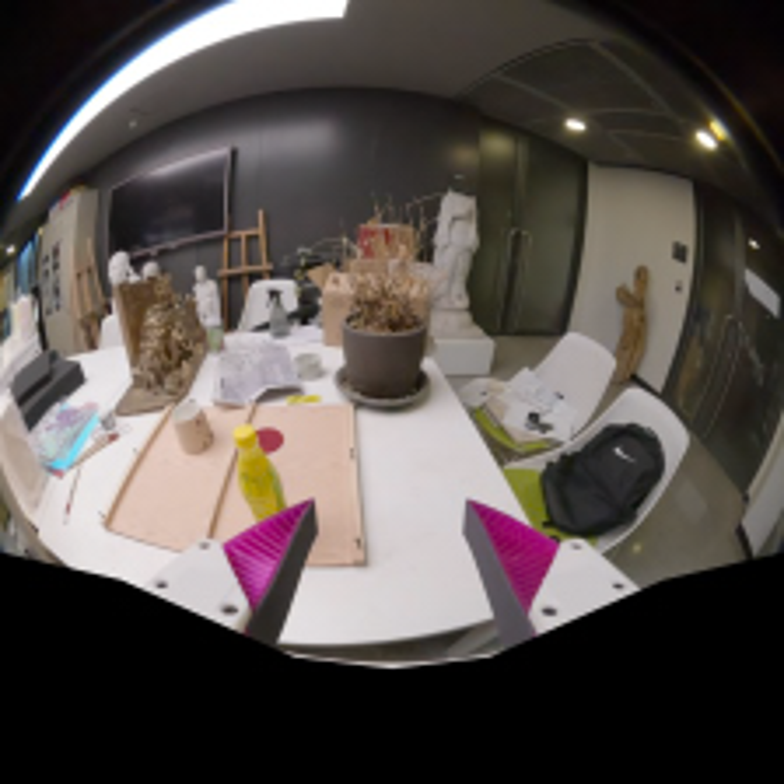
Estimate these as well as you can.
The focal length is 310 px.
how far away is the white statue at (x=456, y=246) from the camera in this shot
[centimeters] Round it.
About 225cm.

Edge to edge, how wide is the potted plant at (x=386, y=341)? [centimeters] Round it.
That'd be about 20cm.

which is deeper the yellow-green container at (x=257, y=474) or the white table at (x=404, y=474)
It's the white table.

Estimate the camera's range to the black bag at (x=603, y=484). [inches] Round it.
Its depth is about 30in.

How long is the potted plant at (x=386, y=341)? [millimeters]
It measures roughly 335mm.

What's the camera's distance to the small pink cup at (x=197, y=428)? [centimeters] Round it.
Its depth is about 59cm.

